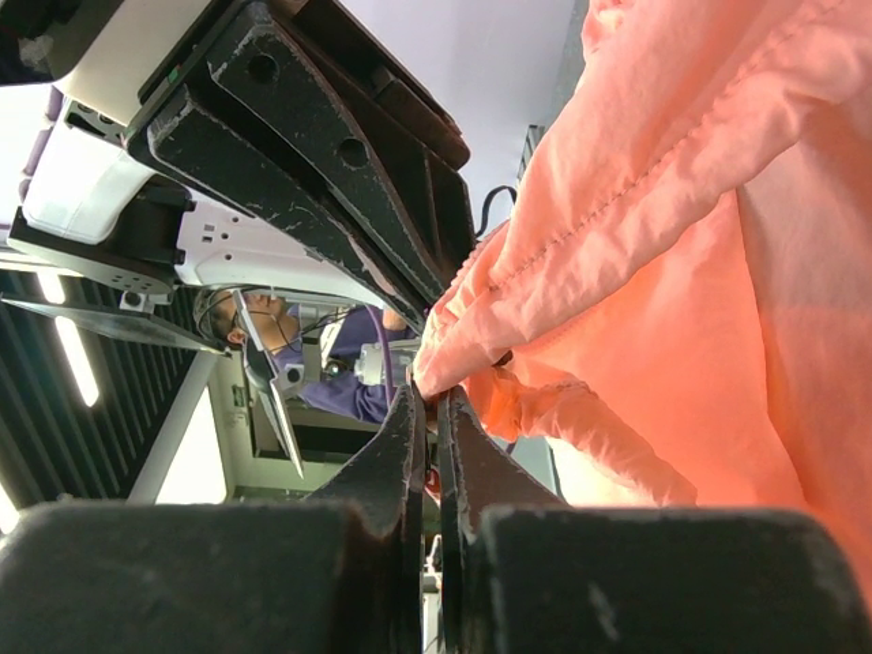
Input: Would the gripper have to move left or right to meet the jacket at (x=848, y=300)?
Output: Right
Input: Please estimate how far the jacket at (x=848, y=300) lies ahead of the gripper tips along its pointing axis. In cm, please.
Output: 4.2 cm
